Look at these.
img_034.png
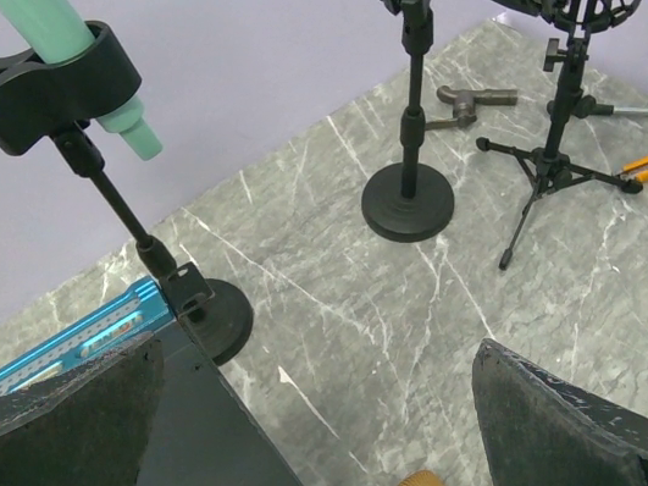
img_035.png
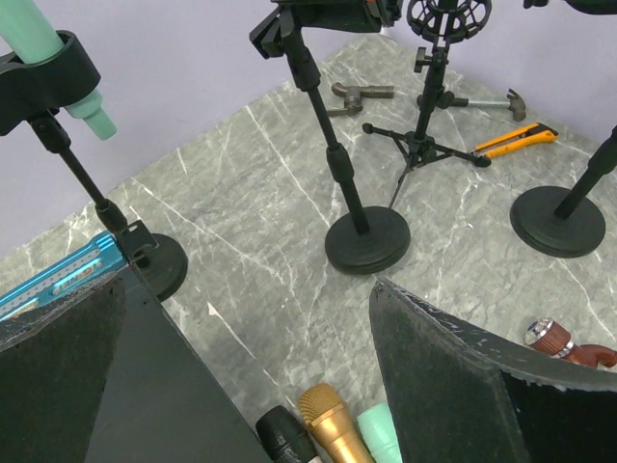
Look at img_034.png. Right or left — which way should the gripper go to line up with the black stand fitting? Left
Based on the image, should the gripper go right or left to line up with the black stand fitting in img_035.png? Left
